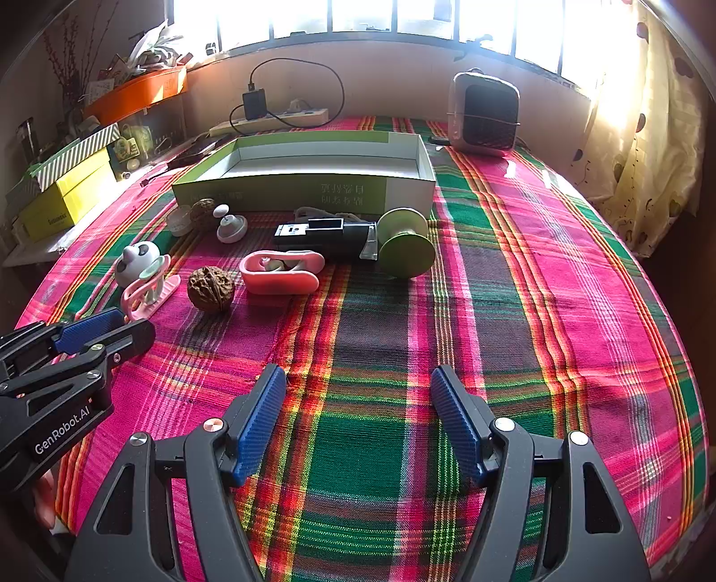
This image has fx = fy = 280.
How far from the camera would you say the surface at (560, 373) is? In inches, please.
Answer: Somewhere near 4.7 inches.
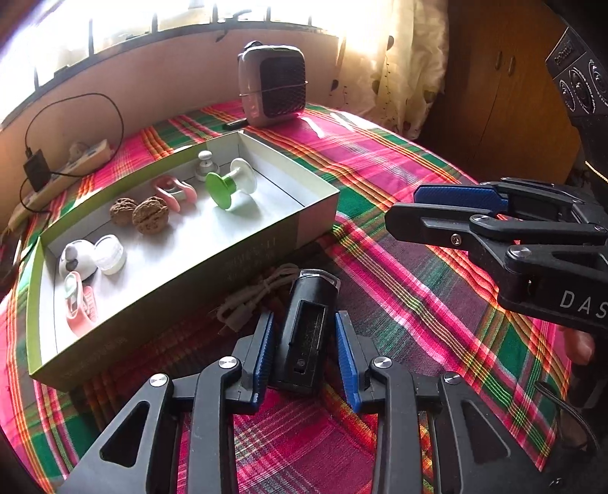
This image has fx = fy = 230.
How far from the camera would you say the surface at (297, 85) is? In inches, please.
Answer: Somewhere near 11.4 inches.
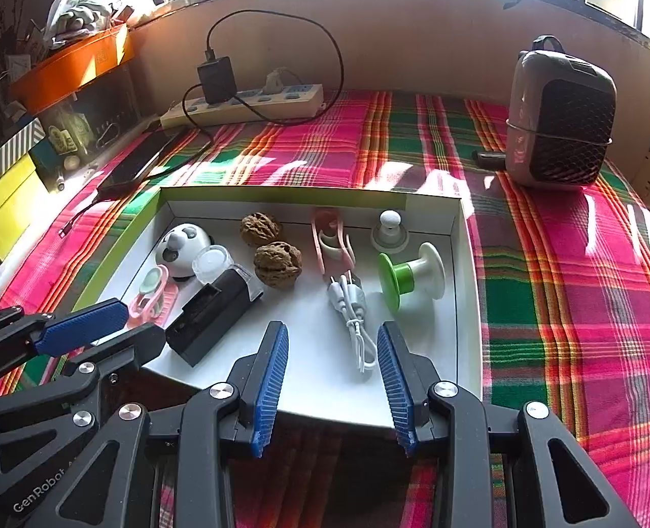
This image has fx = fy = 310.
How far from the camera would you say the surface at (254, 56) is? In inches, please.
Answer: Somewhere near 16.8 inches.
